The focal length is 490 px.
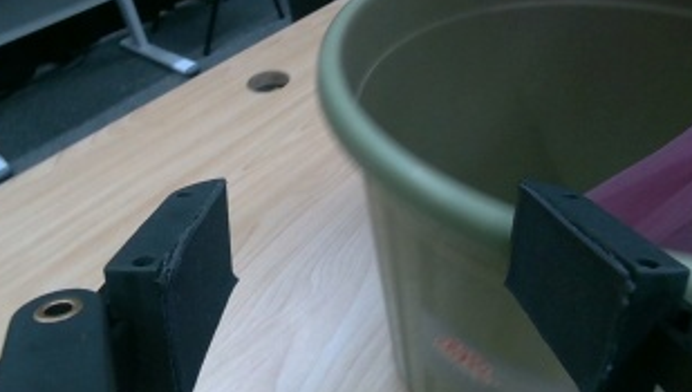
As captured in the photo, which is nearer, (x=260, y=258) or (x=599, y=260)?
(x=599, y=260)

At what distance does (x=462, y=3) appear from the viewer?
0.253 metres

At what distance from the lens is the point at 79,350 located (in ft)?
0.200

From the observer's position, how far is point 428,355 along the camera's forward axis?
206 mm

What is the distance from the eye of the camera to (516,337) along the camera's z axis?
0.501 ft

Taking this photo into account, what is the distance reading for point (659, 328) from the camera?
0.232 feet

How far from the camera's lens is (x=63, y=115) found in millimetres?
1788

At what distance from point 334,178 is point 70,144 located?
1549mm

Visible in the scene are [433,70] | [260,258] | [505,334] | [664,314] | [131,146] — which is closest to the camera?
[664,314]

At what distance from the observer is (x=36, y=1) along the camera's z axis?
1764mm

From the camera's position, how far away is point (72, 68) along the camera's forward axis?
2.051 m

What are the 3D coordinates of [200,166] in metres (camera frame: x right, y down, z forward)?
(-0.137, -0.027, 0.453)

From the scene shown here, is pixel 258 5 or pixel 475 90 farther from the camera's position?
pixel 258 5

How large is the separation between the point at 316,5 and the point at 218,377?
1.501 m

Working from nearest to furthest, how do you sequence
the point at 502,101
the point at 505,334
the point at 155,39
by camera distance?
1. the point at 505,334
2. the point at 502,101
3. the point at 155,39

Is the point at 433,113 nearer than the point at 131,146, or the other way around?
the point at 433,113

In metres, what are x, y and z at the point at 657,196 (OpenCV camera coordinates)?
(0.091, 0.000, 0.144)

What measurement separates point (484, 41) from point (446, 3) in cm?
3.4

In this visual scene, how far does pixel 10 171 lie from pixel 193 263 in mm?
1805

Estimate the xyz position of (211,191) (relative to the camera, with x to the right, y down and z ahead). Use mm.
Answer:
(-28, -1, 99)

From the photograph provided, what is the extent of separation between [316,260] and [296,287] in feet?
0.090

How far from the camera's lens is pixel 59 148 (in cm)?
163.3

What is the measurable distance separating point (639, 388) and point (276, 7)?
7.756ft
